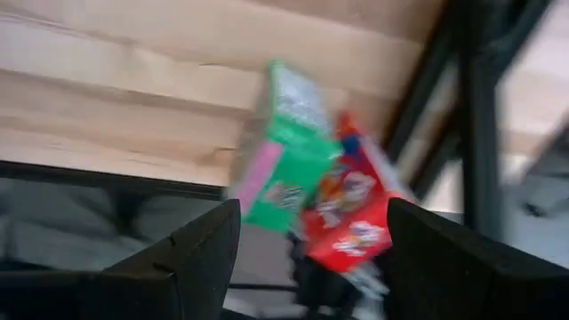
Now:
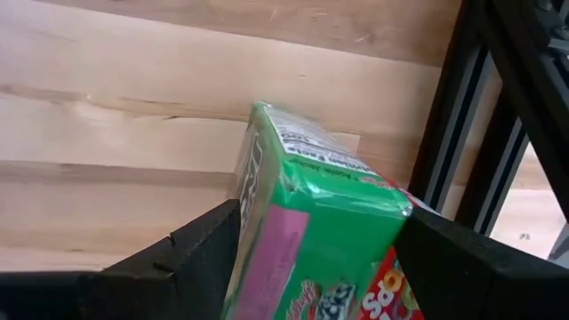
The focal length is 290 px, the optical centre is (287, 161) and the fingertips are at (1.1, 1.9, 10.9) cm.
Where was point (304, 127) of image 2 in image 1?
[299, 89]
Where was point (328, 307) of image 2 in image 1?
[290, 195]
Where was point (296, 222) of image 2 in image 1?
[275, 150]
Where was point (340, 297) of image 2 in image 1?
[297, 191]
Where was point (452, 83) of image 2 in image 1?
[427, 58]
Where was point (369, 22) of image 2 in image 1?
[364, 2]
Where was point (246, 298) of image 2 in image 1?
[246, 181]
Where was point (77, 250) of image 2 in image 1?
[137, 151]
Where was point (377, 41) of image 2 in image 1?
[367, 18]
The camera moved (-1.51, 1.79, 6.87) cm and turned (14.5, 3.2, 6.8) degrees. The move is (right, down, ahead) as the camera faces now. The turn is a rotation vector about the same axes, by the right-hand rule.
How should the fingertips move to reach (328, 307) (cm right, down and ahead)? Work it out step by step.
Match in image 1: (290, 195)
Lens distortion: small
Corrected for the turn = (290, 195) rotated by (-14.5, -3.2, -6.8) degrees = (282, 274)
Parallax in x = 282 - 328 = -46 px
Pixels from centre = 282 - 287 = -5 px
Depth = (focal length * move right - pixels from centre * move ahead) / parallax = (290 * (-1.51) - (-5) * 6.87) / (-46) = (-437.9 - (-34.35)) / (-46) = -403.55 / (-46) = 8.8 cm
Right of the camera = (x - centre x) * depth / focal length = (328 - 287) * 8.8 / 290 = 1.2 cm
Down from the camera = (y - centre y) * depth / focal length = (307 - 161) * 8.8 / 290 = 4.4 cm
From the fingertips = (right, down, depth) - fingertips = (1.2, 4.4, 8.8) - (1.1, 1.9, 10.9) = (0.1, 2.5, -2.1) cm
Would the fingertips close on that exact spot? maybe
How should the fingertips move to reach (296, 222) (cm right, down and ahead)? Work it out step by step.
Match in image 1: (275, 150)
Lens distortion: small
Corrected for the turn = (275, 150) rotated by (-14.5, -3.2, -6.8) degrees = (261, 227)
Parallax in x = 261 - 296 = -35 px
Pixels from centre = 261 - 287 = -26 px
Depth = (focal length * move right - pixels from centre * move ahead) / parallax = (290 * (-1.51) - (-26) * 6.87) / (-35) = (-437.9 - (-178.62)) / (-35) = -259.28 / (-35) = 7.4 cm
Right of the camera = (x - centre x) * depth / focal length = (296 - 287) * 7.4 / 290 = 0.2 cm
Down from the camera = (y - centre y) * depth / focal length = (222 - 161) * 7.4 / 290 = 1.6 cm
From the fingertips = (right, down, depth) - fingertips = (0.2, 1.6, 7.4) - (1.1, 1.9, 10.9) = (-0.9, -0.3, -3.5) cm
Would the fingertips close on that exact spot? maybe
